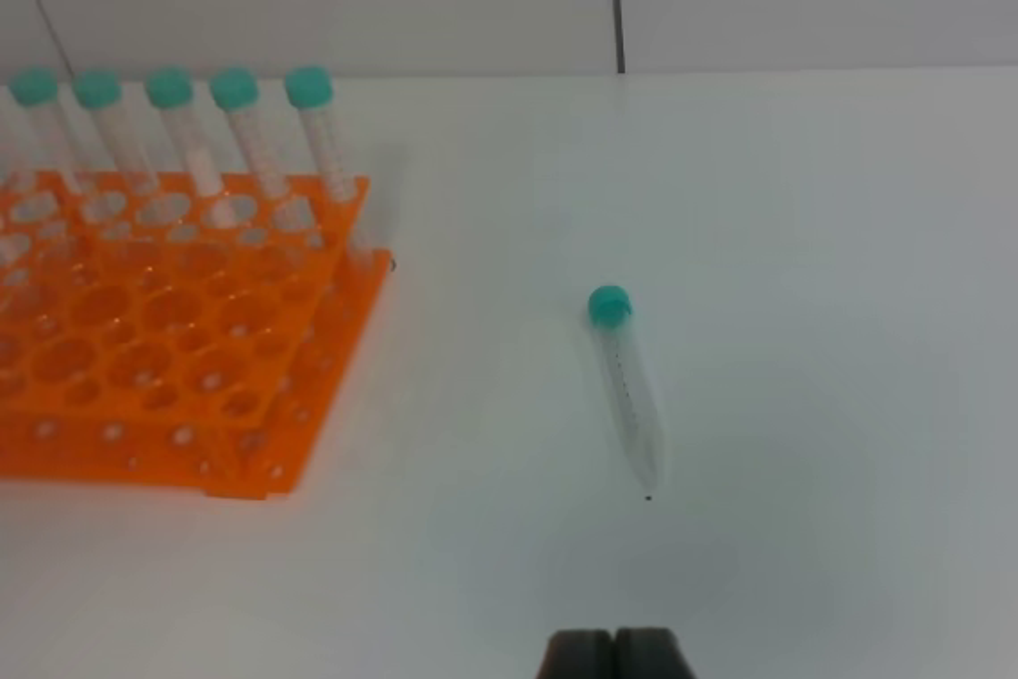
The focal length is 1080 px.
[request] narrower than 4 cm, the cap at <308, 84>? Write 1 for yes and 0 for no.
[reply] 1
[request] How far would I have to move to get from the cap at <308, 84> to the test tube at <168, 88> in a straight line?
[reply] The distance is about 8.6 cm.
